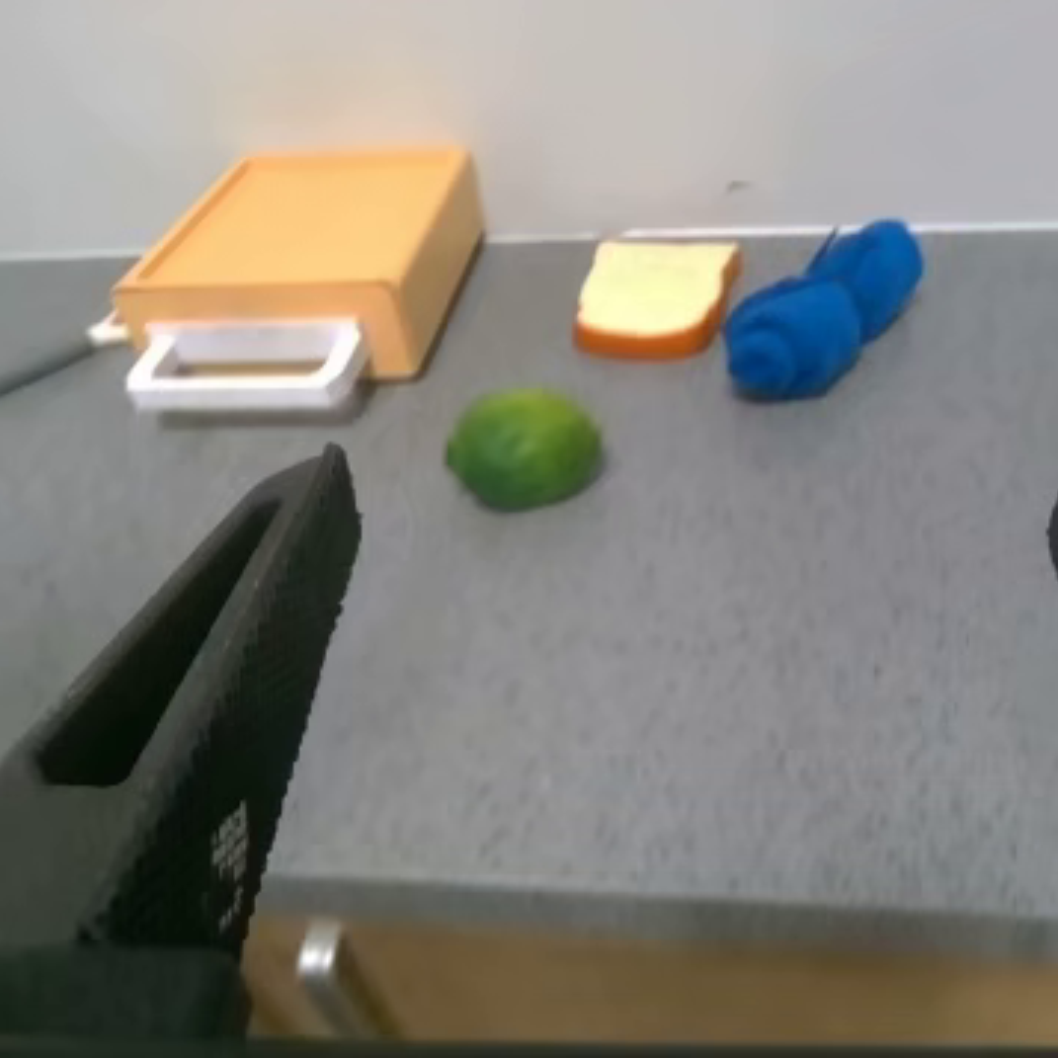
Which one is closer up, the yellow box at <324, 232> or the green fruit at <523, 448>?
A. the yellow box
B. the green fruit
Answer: B. the green fruit
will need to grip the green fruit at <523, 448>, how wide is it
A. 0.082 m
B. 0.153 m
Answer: A. 0.082 m
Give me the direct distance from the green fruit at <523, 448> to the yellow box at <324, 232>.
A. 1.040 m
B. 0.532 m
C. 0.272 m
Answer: C. 0.272 m
